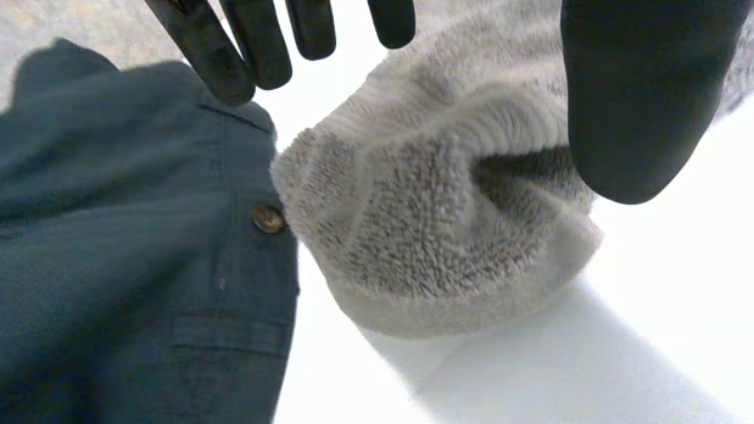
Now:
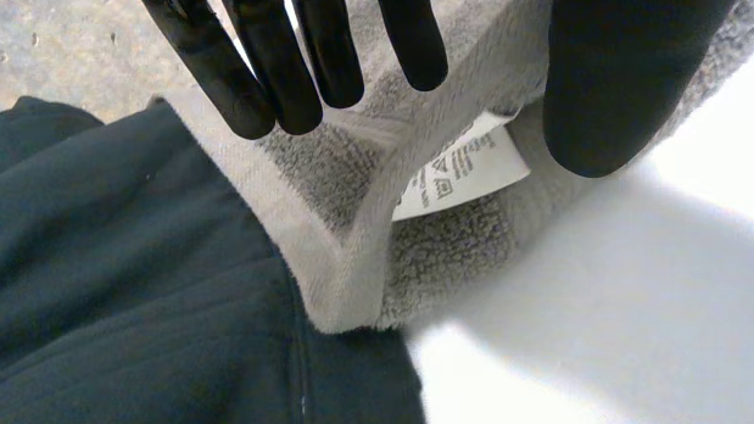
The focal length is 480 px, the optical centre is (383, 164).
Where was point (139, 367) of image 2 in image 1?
[123, 237]
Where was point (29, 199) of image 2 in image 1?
[60, 115]
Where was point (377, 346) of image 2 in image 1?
[279, 258]
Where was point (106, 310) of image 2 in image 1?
[102, 202]
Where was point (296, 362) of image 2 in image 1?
[223, 258]
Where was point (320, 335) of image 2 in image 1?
[243, 246]
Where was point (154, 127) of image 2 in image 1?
[156, 80]
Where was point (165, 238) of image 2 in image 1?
[150, 163]
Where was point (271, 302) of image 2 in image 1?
[215, 219]
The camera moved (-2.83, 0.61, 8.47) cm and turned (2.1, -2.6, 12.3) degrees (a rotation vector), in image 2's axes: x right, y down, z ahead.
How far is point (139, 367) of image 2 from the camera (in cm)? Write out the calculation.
In image 1: (123, 237)
Lens distortion: small
With the camera's turn undone = (123, 237) rotated by (-2.1, 2.6, -12.3) degrees = (171, 304)
Shift in y = 304 - 367 = -63 px
Pixels from centre = 304 - 164 = 140 px
Depth = (focal length × move down - pixels from centre × move ahead) / shift = (480 × 0.61 - 140 × 8.47) / (-63) = (292.8 - 1185.8) / (-63) = -893 / (-63) = 14.2 cm
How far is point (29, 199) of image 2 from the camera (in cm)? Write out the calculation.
In image 1: (60, 115)
Lens distortion: small
With the camera's turn undone = (60, 115) rotated by (-2.1, 2.6, -12.3) degrees = (90, 199)
Shift in x = 90 - 29 = 61 px
Pixels from centre = 90 - 383 = -293 px
Depth = (focal length × move right - pixels from centre × move ahead) / shift = (480 × (-2.83) - (-293) × 8.47) / 61 = (-1358.4 - (-2481.71)) / 61 = 1123.31 / 61 = 18.4 cm
